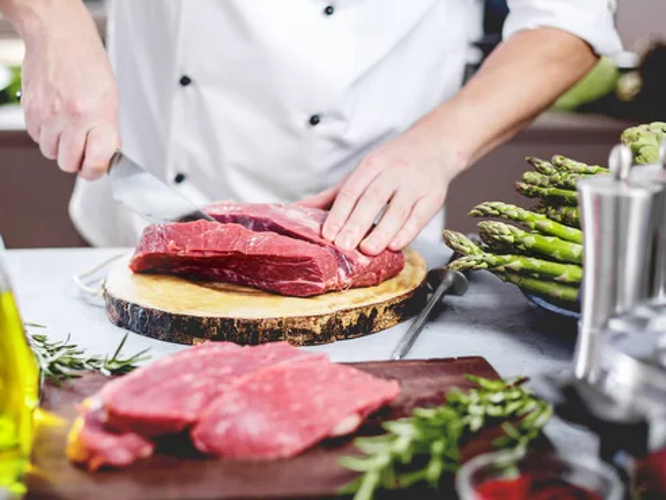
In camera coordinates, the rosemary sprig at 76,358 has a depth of 1.16 m.
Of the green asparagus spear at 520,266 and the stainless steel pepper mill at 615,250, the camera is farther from the green asparagus spear.
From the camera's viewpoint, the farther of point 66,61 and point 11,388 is point 66,61.
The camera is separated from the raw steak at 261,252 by 1.32 m.
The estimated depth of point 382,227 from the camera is 1.40 m.
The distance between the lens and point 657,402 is 0.90 m.
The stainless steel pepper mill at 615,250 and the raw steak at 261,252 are 0.40 m apart.
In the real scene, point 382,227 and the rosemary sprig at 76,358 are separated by 0.38 m, point to point.
